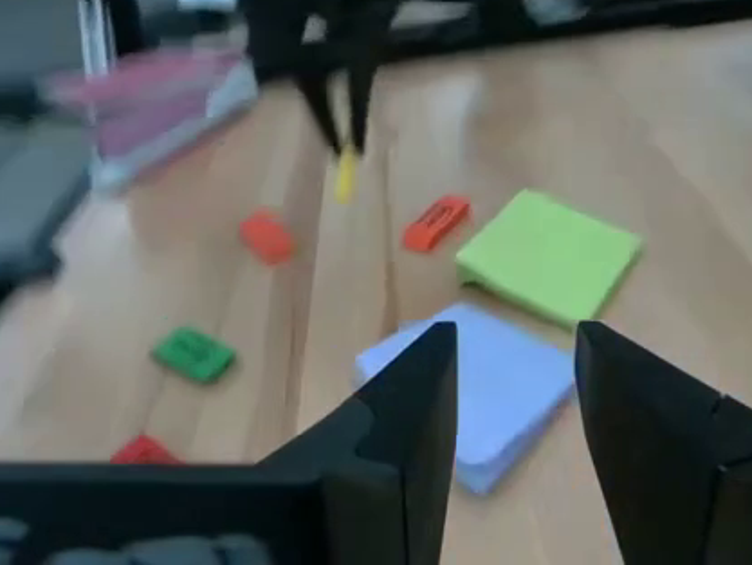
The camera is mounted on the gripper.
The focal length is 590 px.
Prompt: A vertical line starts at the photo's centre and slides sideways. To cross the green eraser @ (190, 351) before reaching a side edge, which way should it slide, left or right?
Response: Left.

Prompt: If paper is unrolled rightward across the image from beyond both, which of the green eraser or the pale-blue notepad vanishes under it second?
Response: The pale-blue notepad.

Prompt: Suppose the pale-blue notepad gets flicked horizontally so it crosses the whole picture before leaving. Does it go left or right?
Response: Left.

